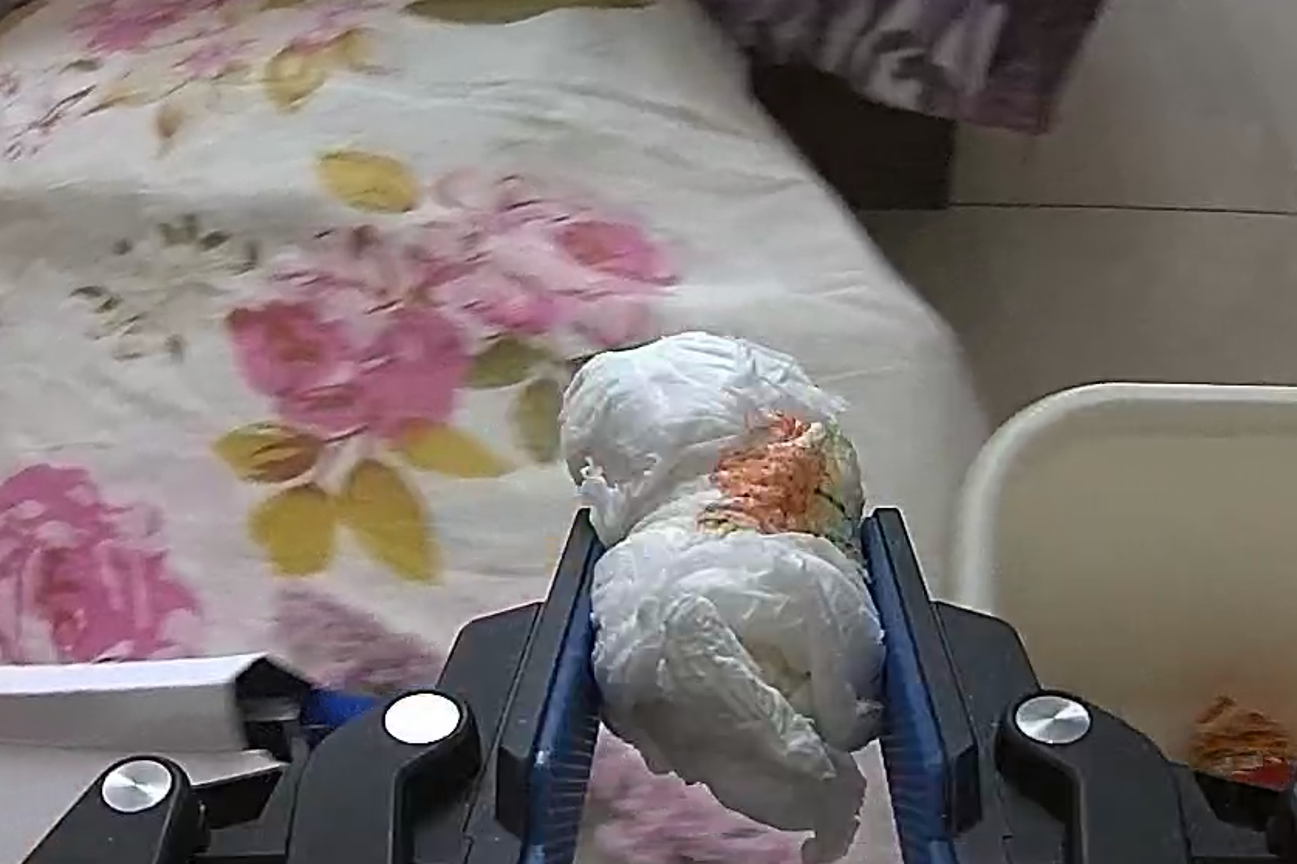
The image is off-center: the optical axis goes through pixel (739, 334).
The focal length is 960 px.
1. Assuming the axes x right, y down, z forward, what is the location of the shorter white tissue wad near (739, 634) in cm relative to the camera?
[0.0, 3.2, 9.0]
